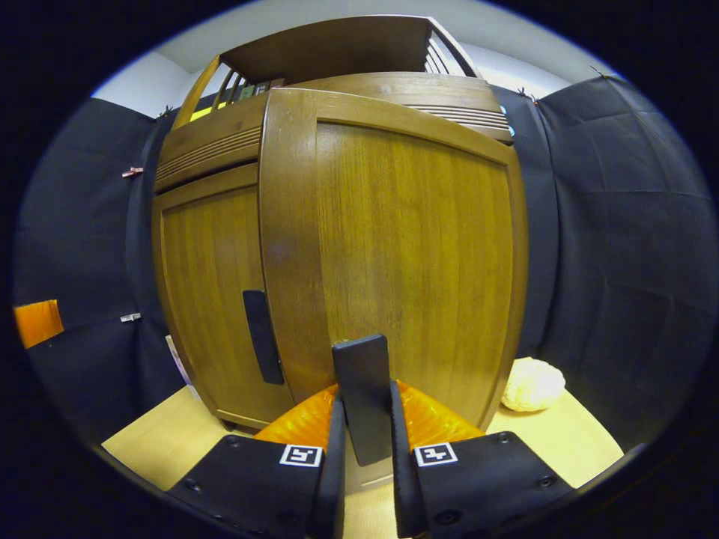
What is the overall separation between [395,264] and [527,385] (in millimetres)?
393

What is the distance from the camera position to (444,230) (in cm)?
16.3

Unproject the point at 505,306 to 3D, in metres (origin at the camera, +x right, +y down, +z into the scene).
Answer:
(0.135, 0.039, 0.192)

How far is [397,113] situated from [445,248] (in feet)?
0.388

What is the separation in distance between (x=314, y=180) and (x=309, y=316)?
0.083 metres

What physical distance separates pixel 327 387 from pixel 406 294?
0.282ft

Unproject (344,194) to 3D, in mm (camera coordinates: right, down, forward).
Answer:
(-9, -50, 134)

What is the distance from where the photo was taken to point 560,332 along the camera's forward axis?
663 mm

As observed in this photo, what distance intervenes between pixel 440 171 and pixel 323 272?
0.117 meters

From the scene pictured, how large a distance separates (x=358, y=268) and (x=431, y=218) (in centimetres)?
6.6

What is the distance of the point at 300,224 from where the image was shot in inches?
4.72

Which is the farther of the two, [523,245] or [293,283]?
[523,245]

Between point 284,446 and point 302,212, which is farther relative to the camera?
point 302,212

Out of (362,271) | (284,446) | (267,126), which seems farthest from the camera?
(362,271)

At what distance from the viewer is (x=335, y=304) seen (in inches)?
5.33

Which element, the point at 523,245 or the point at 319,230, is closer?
the point at 319,230

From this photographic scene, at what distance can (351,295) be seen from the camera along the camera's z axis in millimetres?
141

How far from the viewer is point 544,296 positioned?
69.7cm

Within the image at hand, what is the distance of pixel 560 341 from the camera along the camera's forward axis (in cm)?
66.1

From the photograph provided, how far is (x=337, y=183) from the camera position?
132 millimetres

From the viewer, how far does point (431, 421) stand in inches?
3.56

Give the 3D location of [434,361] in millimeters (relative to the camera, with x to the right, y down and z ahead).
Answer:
(61, 85, 176)

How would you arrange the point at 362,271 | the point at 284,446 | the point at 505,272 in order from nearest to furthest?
1. the point at 284,446
2. the point at 362,271
3. the point at 505,272
